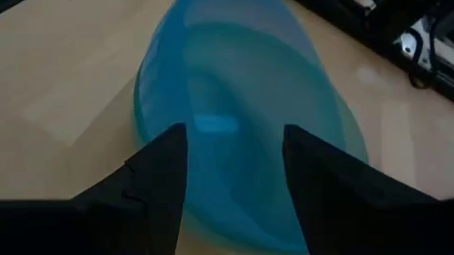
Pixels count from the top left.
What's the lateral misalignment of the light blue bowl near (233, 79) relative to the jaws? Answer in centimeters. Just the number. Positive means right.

1.3

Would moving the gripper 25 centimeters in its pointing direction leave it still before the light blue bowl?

no

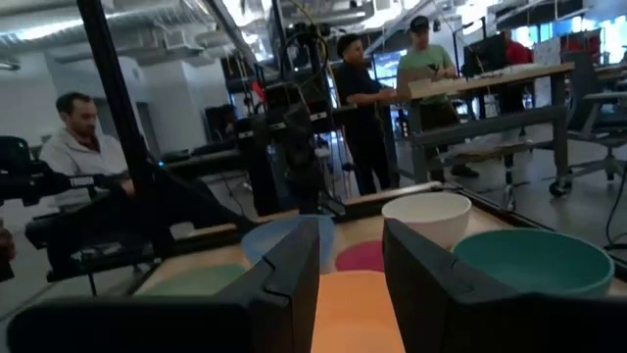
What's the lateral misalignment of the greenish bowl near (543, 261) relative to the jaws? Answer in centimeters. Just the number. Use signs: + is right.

26.3

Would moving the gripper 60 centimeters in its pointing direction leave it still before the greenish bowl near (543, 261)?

no

